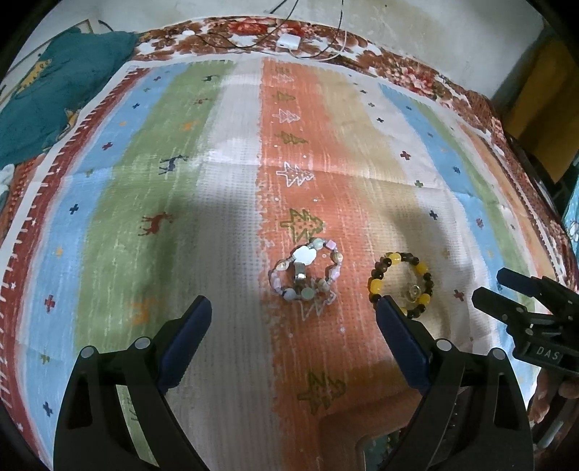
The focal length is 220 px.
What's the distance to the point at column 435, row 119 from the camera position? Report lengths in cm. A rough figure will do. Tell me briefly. Around 47 centimeters.
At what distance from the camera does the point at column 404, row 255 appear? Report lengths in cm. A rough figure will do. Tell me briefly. Its depth is about 22 centimeters.
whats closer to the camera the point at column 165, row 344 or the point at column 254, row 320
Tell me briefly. The point at column 165, row 344 is nearer the lens.
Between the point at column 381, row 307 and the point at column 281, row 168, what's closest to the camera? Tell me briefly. It's the point at column 381, row 307.
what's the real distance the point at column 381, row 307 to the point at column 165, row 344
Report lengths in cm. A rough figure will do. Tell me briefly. Somewhere around 10 centimeters.
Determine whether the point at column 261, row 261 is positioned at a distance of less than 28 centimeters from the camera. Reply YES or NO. YES
